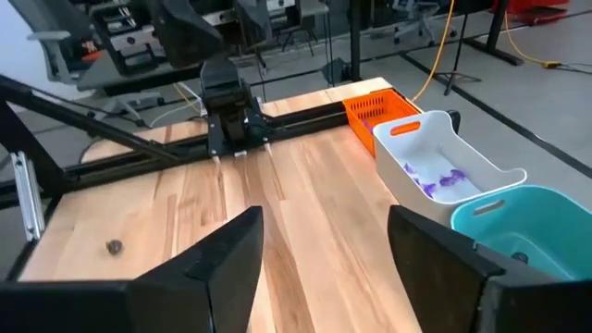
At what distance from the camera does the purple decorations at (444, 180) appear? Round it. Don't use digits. Forty-nine centimetres
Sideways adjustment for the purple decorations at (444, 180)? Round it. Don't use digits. Twenty-two centimetres right
